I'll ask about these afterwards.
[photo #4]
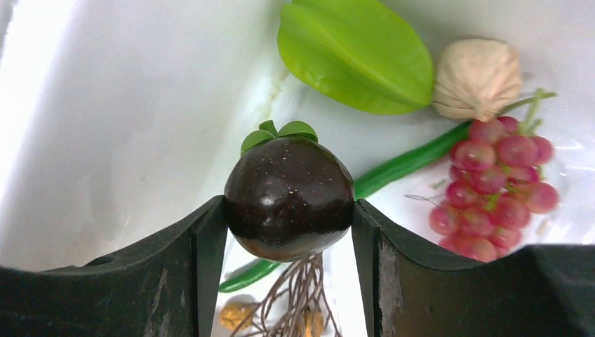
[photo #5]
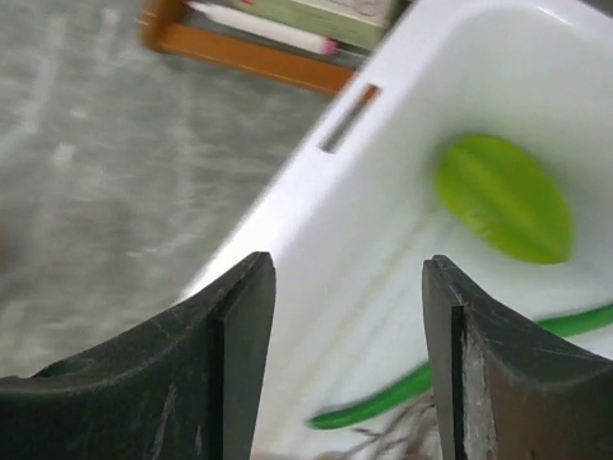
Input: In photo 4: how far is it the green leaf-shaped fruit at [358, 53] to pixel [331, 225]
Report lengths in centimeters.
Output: 8.4
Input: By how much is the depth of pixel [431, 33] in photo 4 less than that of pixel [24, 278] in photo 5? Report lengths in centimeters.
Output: 21.0
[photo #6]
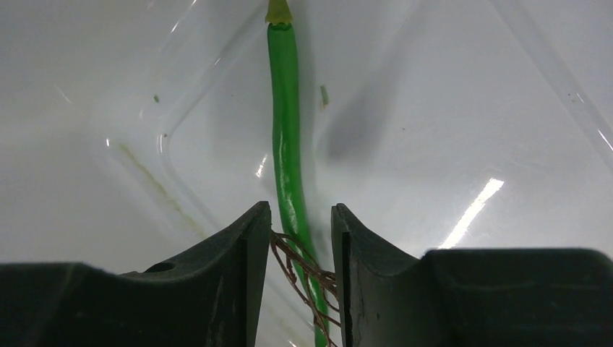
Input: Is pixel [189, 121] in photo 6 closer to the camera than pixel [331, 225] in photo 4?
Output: No
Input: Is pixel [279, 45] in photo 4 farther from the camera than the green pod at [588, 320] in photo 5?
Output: No
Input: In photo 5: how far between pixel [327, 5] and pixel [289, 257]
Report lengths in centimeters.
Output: 19.9
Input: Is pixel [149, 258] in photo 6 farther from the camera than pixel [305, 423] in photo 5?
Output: No
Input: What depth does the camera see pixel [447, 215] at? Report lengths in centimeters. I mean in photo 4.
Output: 18.6
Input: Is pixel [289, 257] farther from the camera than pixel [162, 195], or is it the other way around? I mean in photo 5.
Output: pixel [162, 195]
